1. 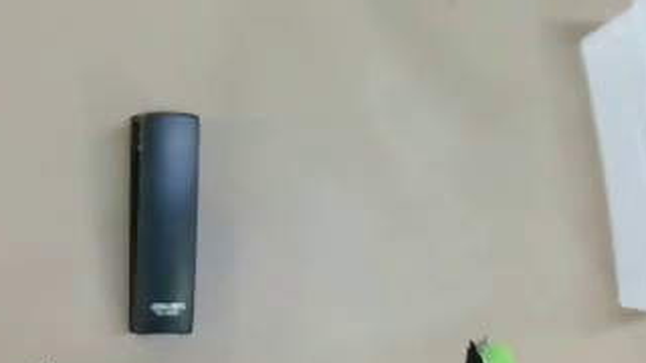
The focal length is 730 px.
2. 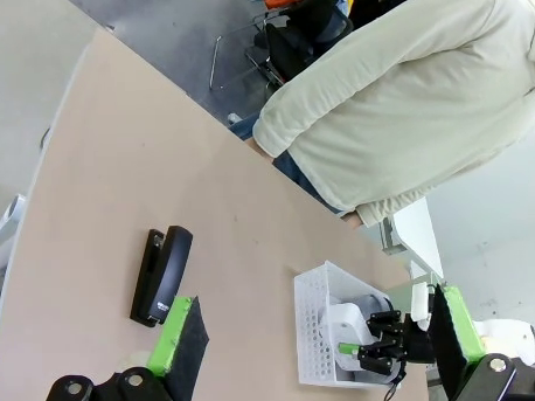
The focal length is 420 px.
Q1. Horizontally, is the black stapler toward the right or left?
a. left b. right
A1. a. left

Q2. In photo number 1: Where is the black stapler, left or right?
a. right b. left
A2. b. left

